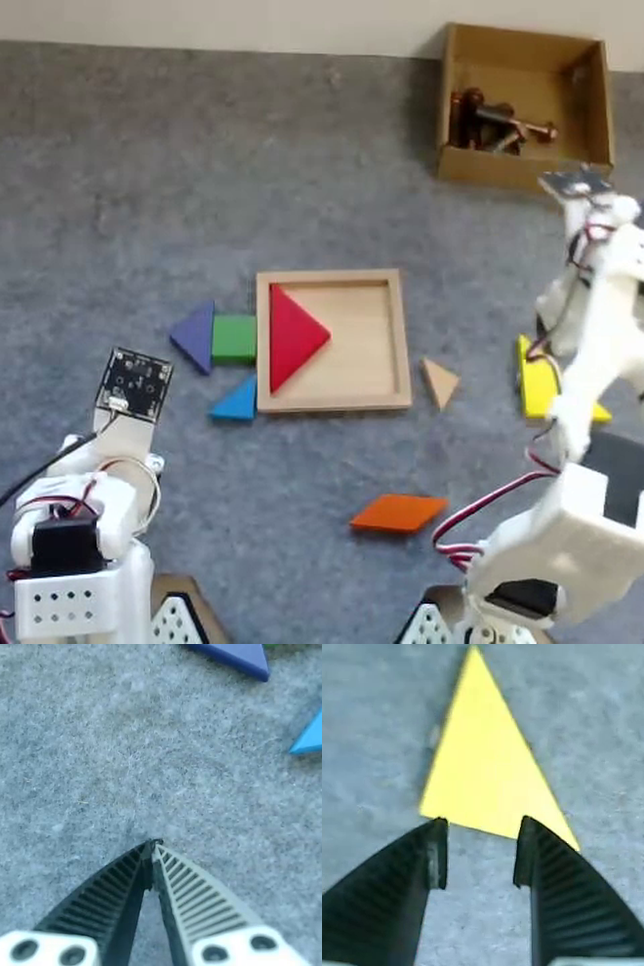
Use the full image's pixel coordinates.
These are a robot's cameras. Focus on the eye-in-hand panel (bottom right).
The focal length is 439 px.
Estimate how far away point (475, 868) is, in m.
0.20
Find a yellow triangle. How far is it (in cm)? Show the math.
Position in the image: (485, 759)
Edge pixels: (421, 800), (527, 746)
Size in pixels = sqrt((527 - 421)**2 + (800 - 746)**2) = 119 px
Real size ~ 4.7 cm
Distance = focal length * real size / size in pixels = 439 * 4.7 / 119 = 17.3 cm
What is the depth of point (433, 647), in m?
0.16
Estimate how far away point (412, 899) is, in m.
0.10
